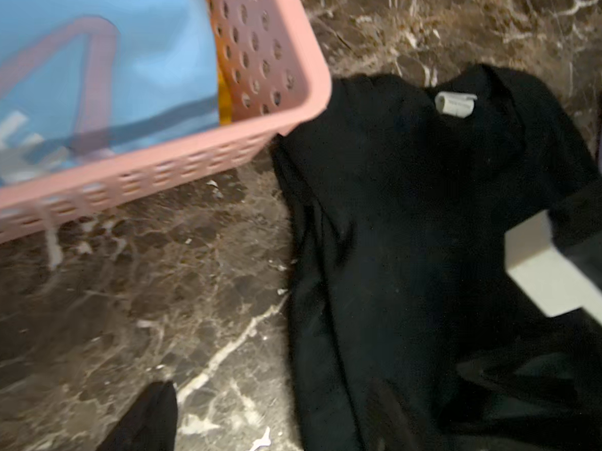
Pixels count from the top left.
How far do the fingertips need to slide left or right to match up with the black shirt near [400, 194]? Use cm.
right: 9.0 centimeters
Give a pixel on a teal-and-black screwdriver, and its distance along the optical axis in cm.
I don't see any teal-and-black screwdriver in this image.
